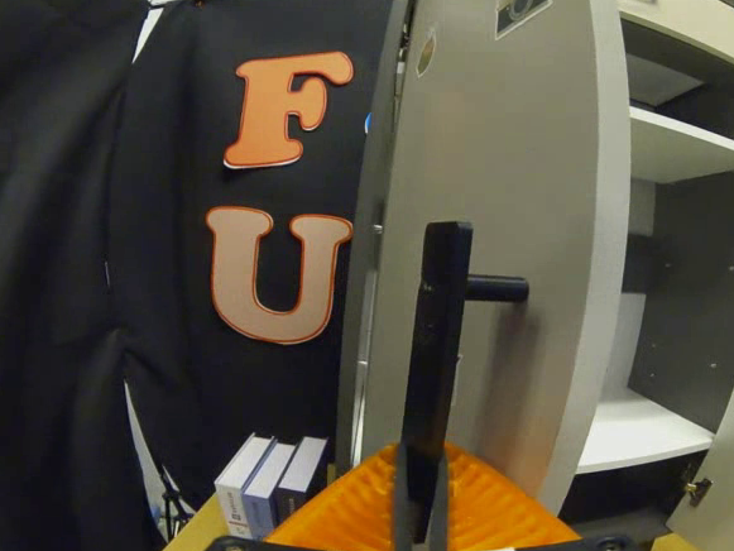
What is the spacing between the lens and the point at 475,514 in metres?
0.096

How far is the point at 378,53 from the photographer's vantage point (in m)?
0.709

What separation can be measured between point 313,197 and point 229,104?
0.947ft

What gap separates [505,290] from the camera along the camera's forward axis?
0.427 feet

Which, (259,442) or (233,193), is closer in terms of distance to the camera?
(259,442)

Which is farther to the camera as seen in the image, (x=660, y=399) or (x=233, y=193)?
(x=233, y=193)

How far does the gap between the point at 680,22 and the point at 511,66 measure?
412mm

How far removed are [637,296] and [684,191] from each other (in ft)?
0.686

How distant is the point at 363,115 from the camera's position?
72.3 cm

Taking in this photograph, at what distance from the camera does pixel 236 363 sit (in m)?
0.776

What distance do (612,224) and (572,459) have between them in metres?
0.086

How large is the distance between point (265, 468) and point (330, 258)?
1.421 feet

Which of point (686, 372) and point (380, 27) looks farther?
point (380, 27)

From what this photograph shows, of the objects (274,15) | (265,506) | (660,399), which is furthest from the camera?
(274,15)

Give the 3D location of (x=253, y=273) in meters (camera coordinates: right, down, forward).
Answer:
(-0.217, -0.002, 0.747)

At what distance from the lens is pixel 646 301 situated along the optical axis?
0.534m

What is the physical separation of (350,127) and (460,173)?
0.599m

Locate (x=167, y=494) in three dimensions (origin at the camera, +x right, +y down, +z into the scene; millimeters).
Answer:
(-568, 681, 855)

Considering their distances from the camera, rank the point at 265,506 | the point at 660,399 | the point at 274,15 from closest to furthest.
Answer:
the point at 265,506 < the point at 660,399 < the point at 274,15

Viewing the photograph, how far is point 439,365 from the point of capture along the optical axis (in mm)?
122

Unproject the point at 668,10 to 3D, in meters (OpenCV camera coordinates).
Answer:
(0.352, -0.363, 0.279)

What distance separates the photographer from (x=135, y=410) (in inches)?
31.91

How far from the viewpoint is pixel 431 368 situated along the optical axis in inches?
4.92
